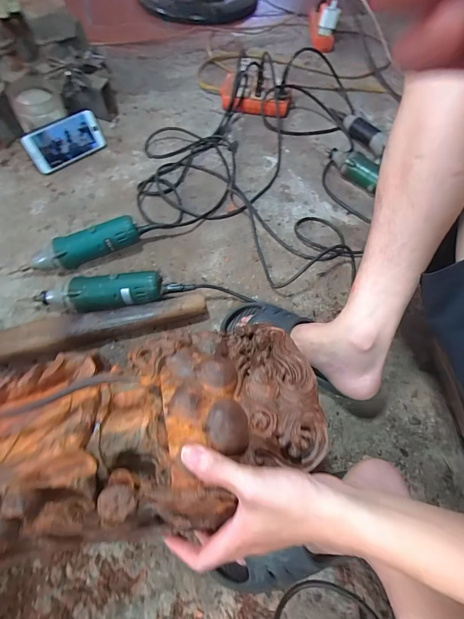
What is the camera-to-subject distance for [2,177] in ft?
2.26

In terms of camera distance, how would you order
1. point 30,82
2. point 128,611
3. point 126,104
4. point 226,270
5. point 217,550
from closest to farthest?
point 217,550 → point 128,611 → point 226,270 → point 30,82 → point 126,104

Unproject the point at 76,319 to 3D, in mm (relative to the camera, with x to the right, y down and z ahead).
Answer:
(-241, 16, 489)

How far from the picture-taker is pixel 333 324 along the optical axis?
42.5 cm

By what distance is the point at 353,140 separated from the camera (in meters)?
0.78

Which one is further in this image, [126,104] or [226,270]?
[126,104]

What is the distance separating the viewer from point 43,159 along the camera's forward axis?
671mm

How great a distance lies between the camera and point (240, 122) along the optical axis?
31.52 inches

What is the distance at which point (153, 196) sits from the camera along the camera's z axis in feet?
2.19

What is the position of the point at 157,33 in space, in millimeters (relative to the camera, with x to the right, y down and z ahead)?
(-286, -1055, 1193)

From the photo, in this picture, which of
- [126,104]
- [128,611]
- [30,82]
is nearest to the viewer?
[128,611]

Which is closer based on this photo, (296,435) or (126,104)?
(296,435)

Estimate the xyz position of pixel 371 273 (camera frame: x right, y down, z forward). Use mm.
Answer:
(172, -45, 385)

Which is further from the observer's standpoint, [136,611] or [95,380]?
[136,611]

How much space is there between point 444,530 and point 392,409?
0.918 ft

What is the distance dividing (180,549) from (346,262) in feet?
1.69

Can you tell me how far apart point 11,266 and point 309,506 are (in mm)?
622

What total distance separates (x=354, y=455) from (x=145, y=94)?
3.144ft

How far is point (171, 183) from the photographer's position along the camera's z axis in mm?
691

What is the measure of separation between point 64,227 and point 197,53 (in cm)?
70.2

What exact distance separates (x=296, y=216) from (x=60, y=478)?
0.59 meters

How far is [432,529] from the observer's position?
0.22 m

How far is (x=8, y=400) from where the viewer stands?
311mm
